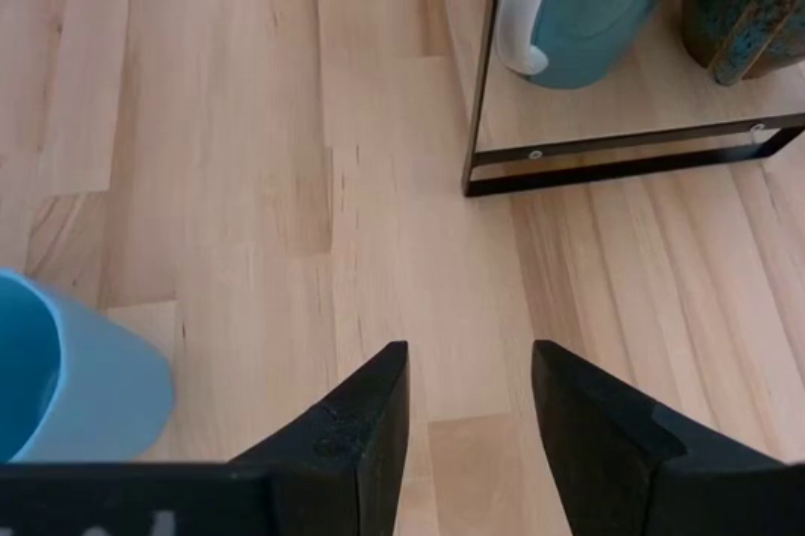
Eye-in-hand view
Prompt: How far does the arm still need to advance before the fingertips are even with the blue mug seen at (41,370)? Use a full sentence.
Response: For the fingertips to be even with the blue mug seen at (41,370), the arm must advance 12.7 centimeters.

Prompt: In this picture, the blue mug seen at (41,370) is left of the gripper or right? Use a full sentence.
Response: Measured against the claw, the blue mug seen at (41,370) lies left.

